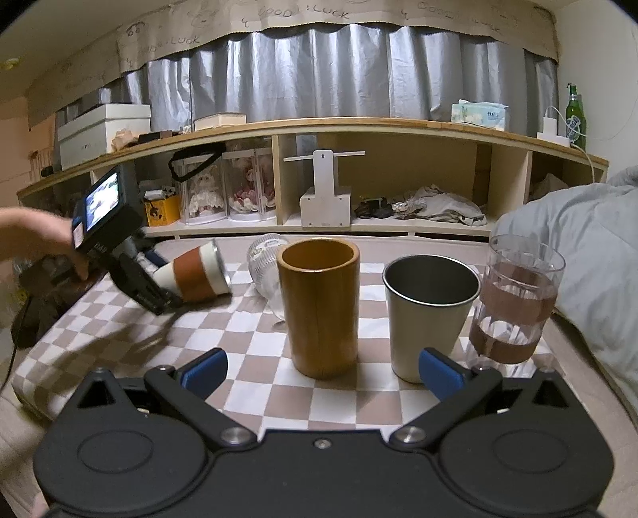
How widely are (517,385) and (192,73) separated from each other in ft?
4.345

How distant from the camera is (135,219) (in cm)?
22.4

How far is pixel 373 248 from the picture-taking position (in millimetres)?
663

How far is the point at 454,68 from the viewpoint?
2.619 feet

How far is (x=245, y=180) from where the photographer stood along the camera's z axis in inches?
33.76

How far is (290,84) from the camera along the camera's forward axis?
88.7 cm

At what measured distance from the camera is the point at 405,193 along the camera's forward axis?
89.7 centimetres

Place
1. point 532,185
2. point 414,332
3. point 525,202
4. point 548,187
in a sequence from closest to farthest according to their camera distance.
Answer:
point 414,332 < point 525,202 < point 548,187 < point 532,185

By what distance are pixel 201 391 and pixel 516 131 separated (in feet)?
3.960

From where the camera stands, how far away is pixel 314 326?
0.808ft

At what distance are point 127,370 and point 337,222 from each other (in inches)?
23.86

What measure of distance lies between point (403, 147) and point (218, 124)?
583 mm

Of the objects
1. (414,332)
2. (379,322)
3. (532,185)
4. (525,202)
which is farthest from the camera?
(532,185)

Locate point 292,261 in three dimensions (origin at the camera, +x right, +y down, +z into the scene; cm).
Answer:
(-3.0, -1.4, 26.6)

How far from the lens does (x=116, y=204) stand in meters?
0.210

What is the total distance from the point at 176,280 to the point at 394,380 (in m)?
0.303

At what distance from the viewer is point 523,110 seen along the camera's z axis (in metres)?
0.792

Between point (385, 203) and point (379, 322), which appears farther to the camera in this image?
point (385, 203)

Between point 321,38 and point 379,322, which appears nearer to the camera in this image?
point 379,322

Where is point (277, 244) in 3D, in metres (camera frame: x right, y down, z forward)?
(-0.066, -0.044, 0.395)

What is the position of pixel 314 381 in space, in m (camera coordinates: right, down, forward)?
(-0.011, 0.100, 0.274)

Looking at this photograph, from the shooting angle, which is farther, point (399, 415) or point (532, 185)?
point (532, 185)

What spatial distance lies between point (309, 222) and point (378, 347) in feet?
1.705
